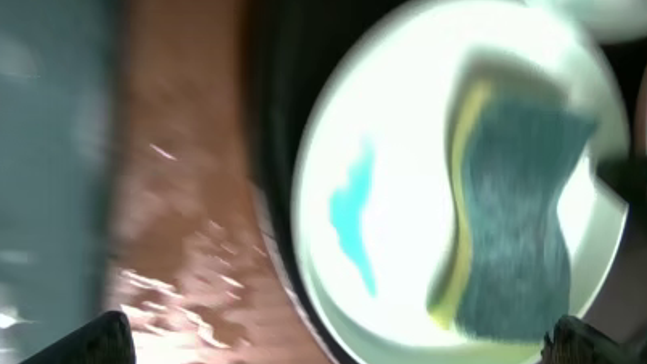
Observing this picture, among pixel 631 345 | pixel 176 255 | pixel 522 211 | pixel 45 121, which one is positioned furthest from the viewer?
pixel 631 345

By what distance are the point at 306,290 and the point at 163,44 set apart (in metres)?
0.12

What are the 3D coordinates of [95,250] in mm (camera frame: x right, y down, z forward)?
(-86, 26, 201)

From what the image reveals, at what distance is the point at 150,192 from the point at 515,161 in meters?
0.16

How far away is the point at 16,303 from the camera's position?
195mm

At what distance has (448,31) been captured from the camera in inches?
8.66

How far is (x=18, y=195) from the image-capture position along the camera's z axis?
7.41 inches

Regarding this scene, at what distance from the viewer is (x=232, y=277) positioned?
0.22m

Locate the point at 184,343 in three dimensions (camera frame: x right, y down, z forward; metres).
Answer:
(-0.058, 0.067, 0.221)

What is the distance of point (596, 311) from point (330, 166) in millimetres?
195

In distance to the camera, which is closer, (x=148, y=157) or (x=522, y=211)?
(x=148, y=157)

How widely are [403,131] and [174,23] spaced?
0.10 m

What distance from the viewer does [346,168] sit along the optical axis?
8.82 inches

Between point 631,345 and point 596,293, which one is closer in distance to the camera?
point 596,293

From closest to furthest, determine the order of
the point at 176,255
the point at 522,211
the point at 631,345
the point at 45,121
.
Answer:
the point at 45,121 → the point at 176,255 → the point at 522,211 → the point at 631,345

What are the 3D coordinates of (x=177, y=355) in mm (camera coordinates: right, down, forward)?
(-60, 71, 222)

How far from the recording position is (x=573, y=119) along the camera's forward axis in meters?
0.25

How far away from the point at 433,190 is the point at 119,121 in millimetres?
139

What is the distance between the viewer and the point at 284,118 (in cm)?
21.4

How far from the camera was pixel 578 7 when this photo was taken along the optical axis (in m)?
0.24

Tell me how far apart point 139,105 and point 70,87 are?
2.4cm

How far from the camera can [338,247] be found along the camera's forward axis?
232mm

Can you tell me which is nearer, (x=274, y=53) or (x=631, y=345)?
(x=274, y=53)
